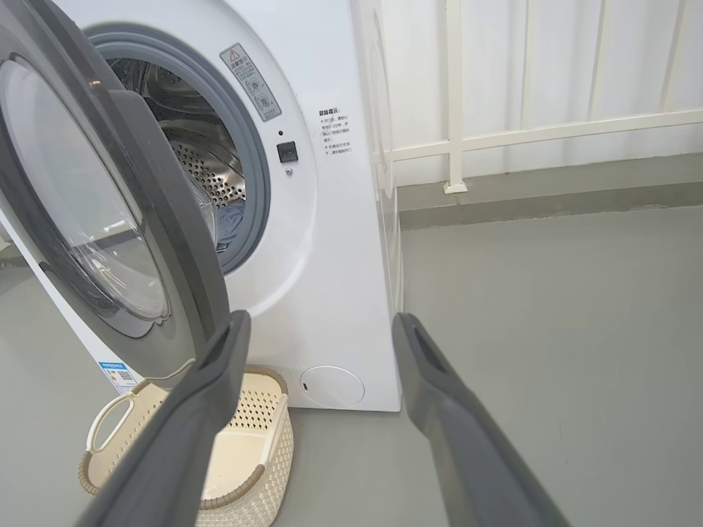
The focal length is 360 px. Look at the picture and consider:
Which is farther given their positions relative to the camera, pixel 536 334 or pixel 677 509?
pixel 536 334

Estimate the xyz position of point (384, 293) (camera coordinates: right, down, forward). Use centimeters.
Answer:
(4.3, 4.0, 48.3)

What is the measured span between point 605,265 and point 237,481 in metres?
0.907

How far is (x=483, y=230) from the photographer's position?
44.70 inches

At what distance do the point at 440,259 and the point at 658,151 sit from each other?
818 millimetres

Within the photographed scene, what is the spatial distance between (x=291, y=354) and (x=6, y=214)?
45.5 centimetres

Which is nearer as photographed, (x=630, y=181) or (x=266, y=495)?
(x=266, y=495)

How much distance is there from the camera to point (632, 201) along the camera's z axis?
44.91 inches

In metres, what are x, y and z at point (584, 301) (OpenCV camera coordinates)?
(0.480, 0.079, 0.787)

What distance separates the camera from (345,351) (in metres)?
0.542

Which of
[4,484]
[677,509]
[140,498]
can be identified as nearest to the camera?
[140,498]

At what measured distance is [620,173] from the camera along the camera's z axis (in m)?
1.179

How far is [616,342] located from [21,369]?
135.8 centimetres

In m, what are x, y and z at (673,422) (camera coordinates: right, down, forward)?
(0.444, 0.220, 0.522)

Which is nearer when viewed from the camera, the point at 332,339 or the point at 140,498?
the point at 140,498

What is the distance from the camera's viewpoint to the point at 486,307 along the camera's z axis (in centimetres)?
81.6

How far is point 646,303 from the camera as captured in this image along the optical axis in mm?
752

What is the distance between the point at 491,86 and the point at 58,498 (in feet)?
4.596

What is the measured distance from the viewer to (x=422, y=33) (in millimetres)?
1018

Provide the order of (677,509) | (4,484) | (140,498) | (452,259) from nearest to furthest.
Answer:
(140,498) → (677,509) → (4,484) → (452,259)

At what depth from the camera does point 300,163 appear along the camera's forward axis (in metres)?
0.421

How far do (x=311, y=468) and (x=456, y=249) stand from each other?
0.726 meters

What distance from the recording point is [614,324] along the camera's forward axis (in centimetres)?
71.4
